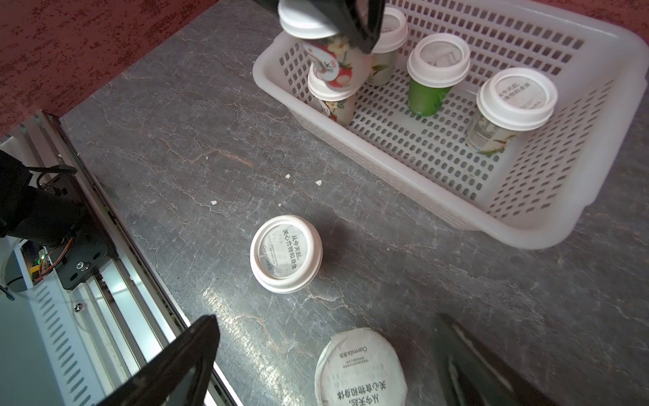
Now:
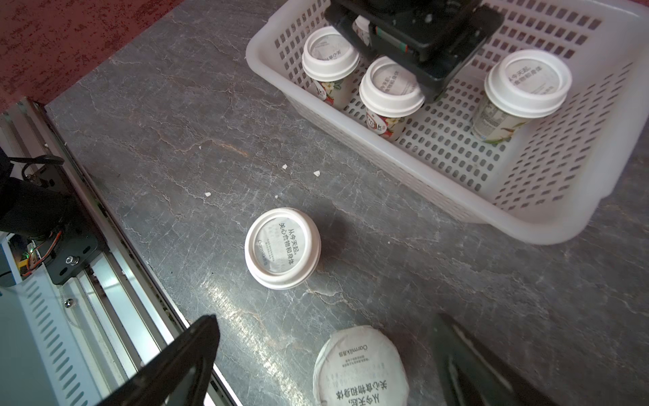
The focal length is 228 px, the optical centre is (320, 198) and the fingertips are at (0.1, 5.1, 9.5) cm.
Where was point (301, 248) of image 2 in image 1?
[304, 253]
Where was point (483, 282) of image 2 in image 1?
[480, 288]
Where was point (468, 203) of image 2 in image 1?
[462, 211]
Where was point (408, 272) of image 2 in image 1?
[406, 278]
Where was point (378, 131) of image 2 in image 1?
[377, 143]
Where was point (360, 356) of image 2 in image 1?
[360, 357]
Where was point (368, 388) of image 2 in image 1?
[368, 389]
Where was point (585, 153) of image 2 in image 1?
[571, 164]
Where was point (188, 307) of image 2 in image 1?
[193, 311]
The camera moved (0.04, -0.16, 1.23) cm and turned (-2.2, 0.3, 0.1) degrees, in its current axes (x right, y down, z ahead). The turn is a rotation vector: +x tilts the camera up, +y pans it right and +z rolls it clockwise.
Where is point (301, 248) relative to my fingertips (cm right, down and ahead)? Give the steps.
Match in image 1: (304, 253)
Lens distortion: small
With the camera's turn undone = (304, 253) rotated by (2.2, -0.3, -0.1) degrees = (303, 244)
Shift in y = 244 - 248 = -4 px, too small to triangulate
Estimated depth ≈ 21.6 cm
Right of the camera ≈ -1.8 cm
Down from the camera ≈ 4.4 cm
From the fingertips = (right, down, depth) - fingertips = (-1.8, 4.4, 21.6) - (0.1, 5.1, 9.5) = (-1.9, -0.7, 12.1) cm
Would the fingertips close on that exact spot? no
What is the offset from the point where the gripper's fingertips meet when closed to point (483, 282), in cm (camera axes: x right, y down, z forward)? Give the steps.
Match in image 1: (480, 288)
Lens distortion: small
With the camera's turn undone = (480, 288) rotated by (2.2, -0.3, -0.1) degrees = (476, 277)
Shift in x = 476 - 483 = -7 px, too small to triangulate
Estimated depth ≈ 24.6 cm
Right of the camera ≈ 17.6 cm
Down from the camera ≈ 8.4 cm
From the fingertips = (right, down, depth) - fingertips = (17.6, 8.4, 24.6) - (0.1, 5.1, 9.5) = (17.5, 3.3, 15.1) cm
Would the fingertips close on that exact spot? no
